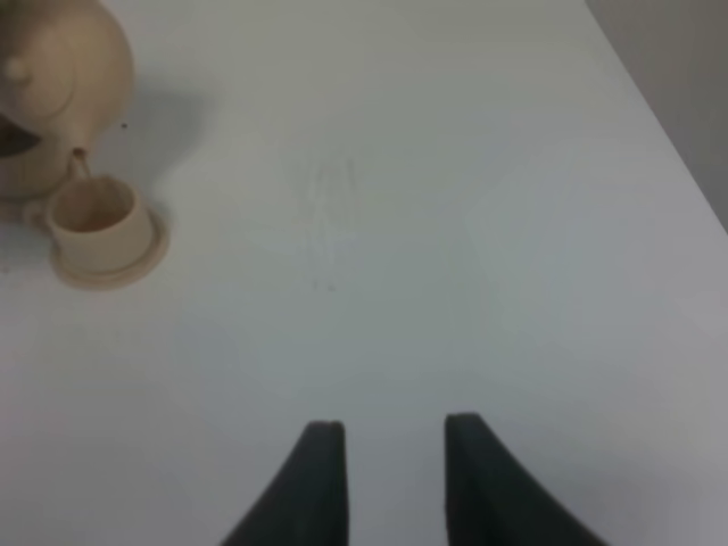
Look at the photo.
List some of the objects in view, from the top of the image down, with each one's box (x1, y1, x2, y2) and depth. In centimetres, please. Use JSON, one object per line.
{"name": "beige teapot", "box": [0, 0, 134, 151], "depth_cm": 34.9}
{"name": "beige cup", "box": [0, 138, 69, 200], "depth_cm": 42.2}
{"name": "beige cup", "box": [47, 177, 168, 289], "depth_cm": 38.4}
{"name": "beige saucer", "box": [50, 212, 169, 290], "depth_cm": 41.3}

